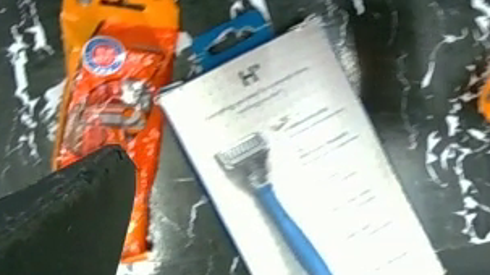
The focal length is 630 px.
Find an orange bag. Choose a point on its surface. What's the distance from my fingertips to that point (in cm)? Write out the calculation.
Where the fingertips would meet: at (322, 165), depth ≈ 14.9 cm
Orange bag: at (118, 29), depth ≈ 40.0 cm
Forward = object depth − fingertip depth = 40.0 − 14.9 = 25.1 cm
Right of the fingertips ≈ -13.3 cm
Down from the fingertips ≈ -5.3 cm
Total distance = √(forward² + right² + down²) = √(25.1² + (-13.3)² + (-5.3)²) = 28.9 cm
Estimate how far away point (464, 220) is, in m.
0.45
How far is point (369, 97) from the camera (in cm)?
44.0
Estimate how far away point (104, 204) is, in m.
0.13
